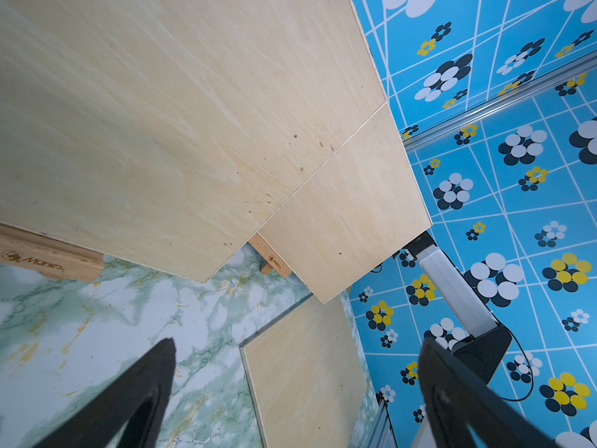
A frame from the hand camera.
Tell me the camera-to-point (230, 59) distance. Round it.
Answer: Point (230, 59) sits about 18 cm away.
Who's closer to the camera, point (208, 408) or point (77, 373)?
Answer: Going with point (77, 373).
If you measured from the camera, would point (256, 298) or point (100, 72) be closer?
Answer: point (100, 72)
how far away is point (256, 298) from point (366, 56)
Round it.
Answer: It's about 40 cm.
